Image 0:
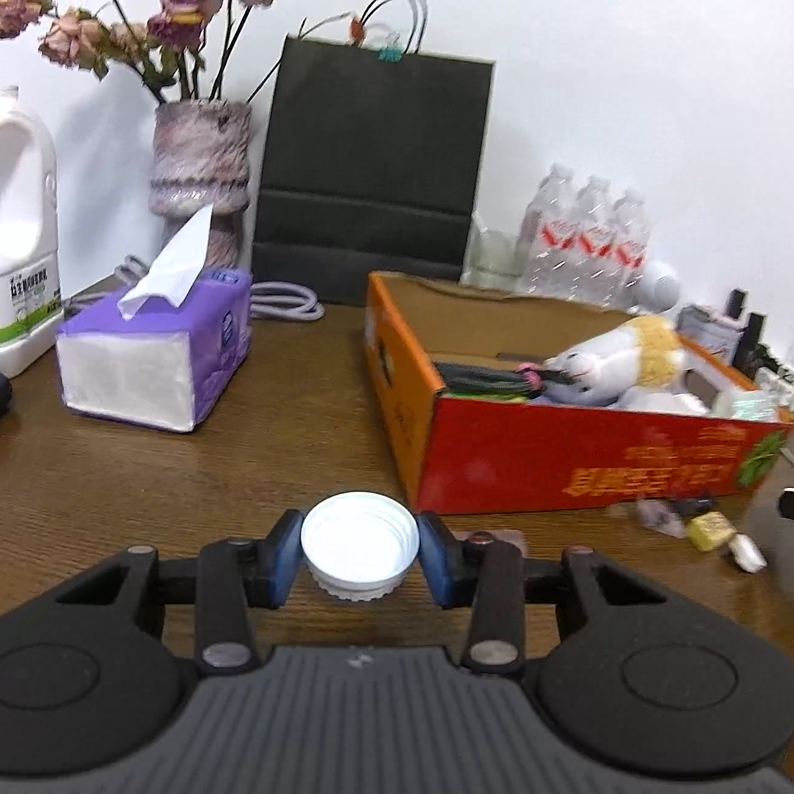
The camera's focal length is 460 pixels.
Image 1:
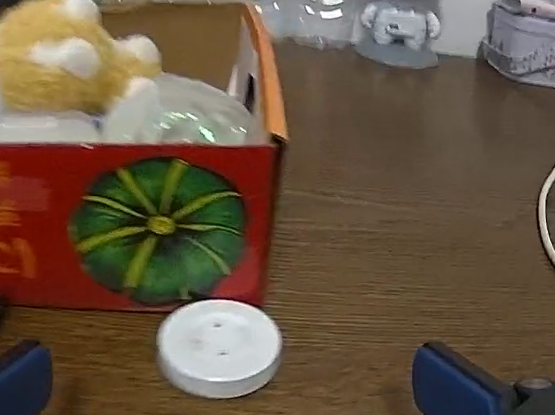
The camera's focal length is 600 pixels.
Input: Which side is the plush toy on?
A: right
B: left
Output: B
